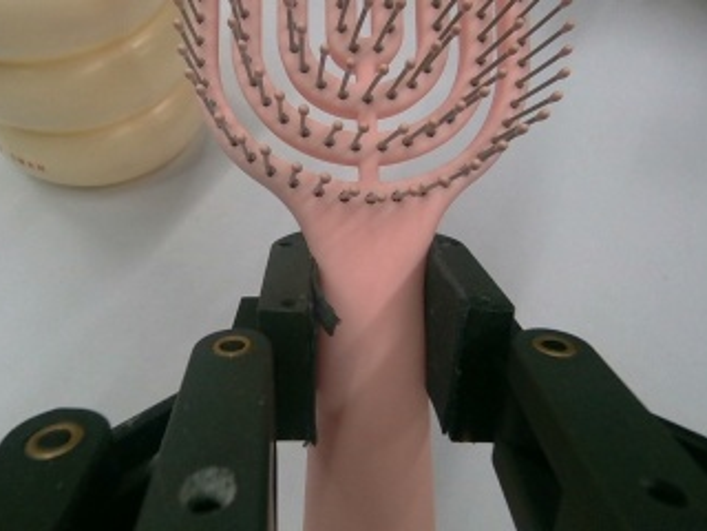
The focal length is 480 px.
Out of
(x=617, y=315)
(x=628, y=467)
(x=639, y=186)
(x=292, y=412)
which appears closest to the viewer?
(x=628, y=467)

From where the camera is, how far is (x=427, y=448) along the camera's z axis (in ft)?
0.32

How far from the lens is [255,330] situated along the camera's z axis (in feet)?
0.25

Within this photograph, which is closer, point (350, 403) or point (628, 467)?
point (628, 467)

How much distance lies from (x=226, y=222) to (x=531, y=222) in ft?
0.45

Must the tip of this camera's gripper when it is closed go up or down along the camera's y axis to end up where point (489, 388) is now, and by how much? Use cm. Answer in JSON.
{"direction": "down", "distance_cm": 1.8}

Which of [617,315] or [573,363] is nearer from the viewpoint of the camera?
[573,363]

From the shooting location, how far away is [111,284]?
192mm

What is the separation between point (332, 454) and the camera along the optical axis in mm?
94

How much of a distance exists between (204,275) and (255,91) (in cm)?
12.5

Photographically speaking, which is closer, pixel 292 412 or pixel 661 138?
pixel 292 412

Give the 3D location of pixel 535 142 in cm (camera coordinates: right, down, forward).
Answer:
(9.1, -6.2, 24.9)

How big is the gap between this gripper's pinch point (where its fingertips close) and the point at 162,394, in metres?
0.10

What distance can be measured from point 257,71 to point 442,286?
0.05 meters

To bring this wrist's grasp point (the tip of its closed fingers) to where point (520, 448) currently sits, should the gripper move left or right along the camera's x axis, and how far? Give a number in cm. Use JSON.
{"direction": "right", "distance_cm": 2.4}

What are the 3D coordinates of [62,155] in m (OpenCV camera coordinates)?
(-0.123, -0.046, 0.193)

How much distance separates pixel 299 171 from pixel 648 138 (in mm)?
233

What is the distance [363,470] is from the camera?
0.303 ft

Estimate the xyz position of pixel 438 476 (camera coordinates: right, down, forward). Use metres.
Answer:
(0.028, 0.071, 0.164)

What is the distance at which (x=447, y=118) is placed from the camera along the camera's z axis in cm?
8.8

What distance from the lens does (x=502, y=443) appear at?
7.9 cm

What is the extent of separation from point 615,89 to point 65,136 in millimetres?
278

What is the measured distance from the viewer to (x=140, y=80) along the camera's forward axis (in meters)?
0.18

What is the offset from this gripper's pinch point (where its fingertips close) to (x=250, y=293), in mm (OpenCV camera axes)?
(-43, 9, 82)

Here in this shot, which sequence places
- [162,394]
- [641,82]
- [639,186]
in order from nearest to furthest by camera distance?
[162,394] → [639,186] → [641,82]

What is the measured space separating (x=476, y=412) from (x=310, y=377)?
0.03 meters

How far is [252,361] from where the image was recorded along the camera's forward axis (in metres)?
0.07
